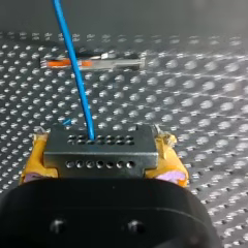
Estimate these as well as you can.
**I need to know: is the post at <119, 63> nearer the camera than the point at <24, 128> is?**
Yes

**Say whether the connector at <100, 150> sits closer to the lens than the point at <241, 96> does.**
Yes

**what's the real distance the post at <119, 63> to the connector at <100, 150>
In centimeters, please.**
Roughly 26.1 centimeters

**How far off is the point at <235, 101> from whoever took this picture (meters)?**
Roughly 0.333 meters

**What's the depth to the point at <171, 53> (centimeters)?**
Roughly 34.6 centimeters

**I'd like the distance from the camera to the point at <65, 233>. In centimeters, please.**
Roughly 7.1 centimeters

